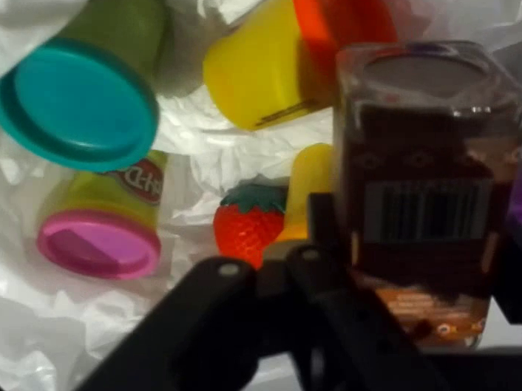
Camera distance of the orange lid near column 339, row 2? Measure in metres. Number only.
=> 0.164
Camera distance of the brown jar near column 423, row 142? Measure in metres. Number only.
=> 0.119
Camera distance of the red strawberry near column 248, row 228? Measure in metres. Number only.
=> 0.248
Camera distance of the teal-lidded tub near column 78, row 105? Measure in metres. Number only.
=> 0.166
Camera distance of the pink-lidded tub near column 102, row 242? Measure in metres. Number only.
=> 0.228
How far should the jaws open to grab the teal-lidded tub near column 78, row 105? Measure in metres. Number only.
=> 0.041
